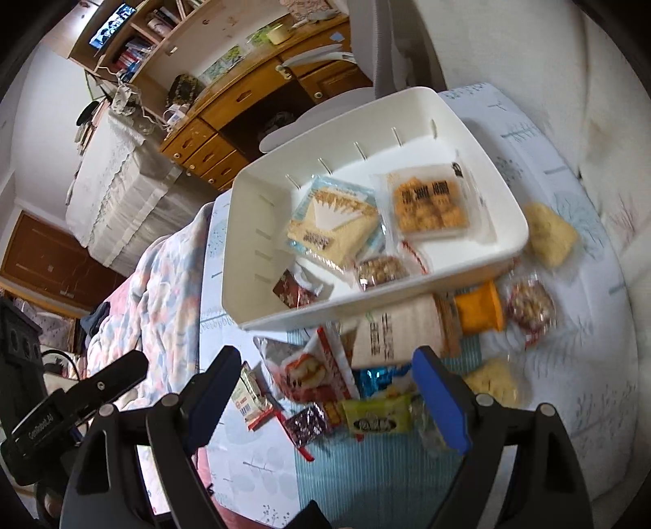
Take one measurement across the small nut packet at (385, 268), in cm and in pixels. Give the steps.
True span ≈ 5.1 cm
Opposite edges: (356, 278), (403, 263)
Span in the image = √((403 - 356)² + (278 - 263)²) = 49 px
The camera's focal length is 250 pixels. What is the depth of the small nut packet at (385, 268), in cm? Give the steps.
Depth = focal length × true span / span in the image = 250 × 5.1 / 49 = 26.0 cm
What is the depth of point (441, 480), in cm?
17.1
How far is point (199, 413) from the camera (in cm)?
6.9
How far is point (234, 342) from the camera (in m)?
0.36
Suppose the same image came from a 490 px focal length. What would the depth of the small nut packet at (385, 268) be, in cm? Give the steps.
Depth = focal length × true span / span in the image = 490 × 5.1 / 49 = 51.0 cm
